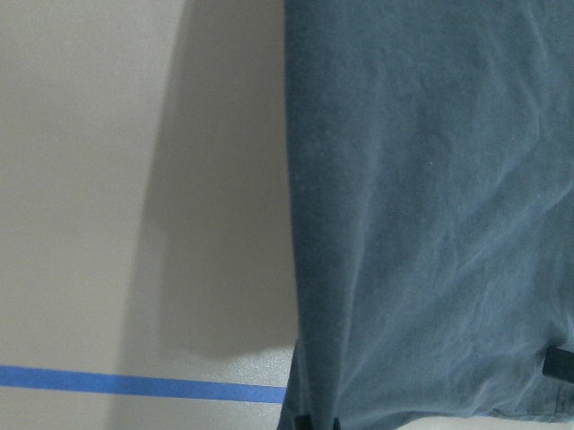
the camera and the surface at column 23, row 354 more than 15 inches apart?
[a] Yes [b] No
[b] No
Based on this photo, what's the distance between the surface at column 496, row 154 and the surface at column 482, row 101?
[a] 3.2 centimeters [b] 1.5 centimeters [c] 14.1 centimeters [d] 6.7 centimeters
[a] 3.2 centimeters
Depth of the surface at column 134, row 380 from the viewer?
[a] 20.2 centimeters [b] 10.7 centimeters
[a] 20.2 centimeters
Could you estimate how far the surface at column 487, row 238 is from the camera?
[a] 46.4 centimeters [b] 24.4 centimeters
[b] 24.4 centimeters
